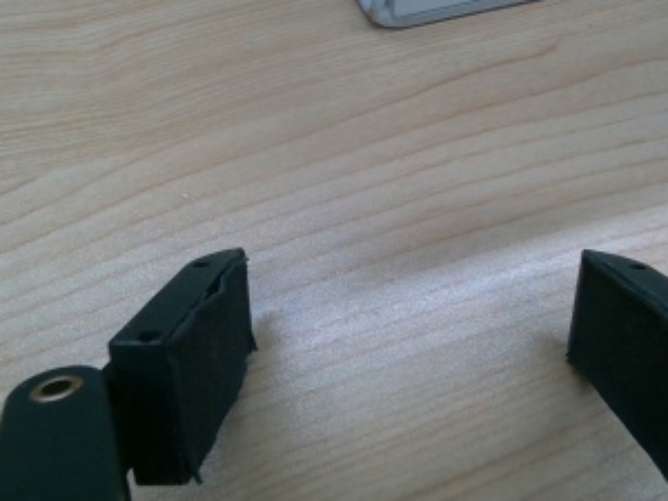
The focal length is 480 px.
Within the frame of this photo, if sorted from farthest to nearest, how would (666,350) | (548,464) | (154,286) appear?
(154,286) > (548,464) > (666,350)

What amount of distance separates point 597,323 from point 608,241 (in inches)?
1.74

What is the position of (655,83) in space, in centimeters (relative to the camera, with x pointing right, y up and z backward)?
(9.9, 5.1, -14.2)

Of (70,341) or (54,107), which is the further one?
(54,107)

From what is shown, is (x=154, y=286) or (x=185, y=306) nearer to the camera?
(x=185, y=306)

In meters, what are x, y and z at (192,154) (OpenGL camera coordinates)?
(-0.038, 0.026, -0.134)

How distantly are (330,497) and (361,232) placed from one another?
0.195ft

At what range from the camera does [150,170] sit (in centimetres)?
13.2

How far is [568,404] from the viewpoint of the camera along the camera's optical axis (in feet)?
0.319

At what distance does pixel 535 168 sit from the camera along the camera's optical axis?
127 millimetres

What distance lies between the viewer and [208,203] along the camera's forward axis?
126 mm

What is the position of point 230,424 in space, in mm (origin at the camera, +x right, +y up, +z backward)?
(-21, -35, -99)

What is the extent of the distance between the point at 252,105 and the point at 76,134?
5.0cm

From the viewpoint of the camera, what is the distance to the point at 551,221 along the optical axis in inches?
4.69

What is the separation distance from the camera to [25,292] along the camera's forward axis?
11.6 cm

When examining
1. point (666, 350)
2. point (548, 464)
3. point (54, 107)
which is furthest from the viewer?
point (54, 107)

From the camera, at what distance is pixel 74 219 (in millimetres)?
125

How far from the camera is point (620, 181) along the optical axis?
0.408 feet

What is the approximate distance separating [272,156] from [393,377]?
0.068 m

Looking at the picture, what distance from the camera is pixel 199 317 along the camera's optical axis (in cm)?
7.1

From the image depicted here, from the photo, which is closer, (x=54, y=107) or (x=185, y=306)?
(x=185, y=306)

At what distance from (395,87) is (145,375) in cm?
11.2

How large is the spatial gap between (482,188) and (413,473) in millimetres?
72
